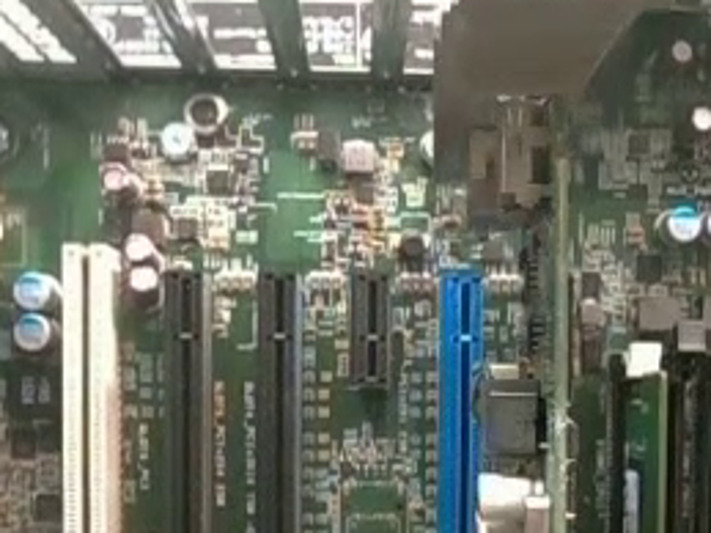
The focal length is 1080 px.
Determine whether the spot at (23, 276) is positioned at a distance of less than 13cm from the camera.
no
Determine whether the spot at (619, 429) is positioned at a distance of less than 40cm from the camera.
yes
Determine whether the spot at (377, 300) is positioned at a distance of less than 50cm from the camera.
yes
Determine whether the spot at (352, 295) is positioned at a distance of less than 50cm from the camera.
yes
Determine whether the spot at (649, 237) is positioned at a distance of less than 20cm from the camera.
no
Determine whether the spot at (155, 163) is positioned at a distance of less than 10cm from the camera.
no
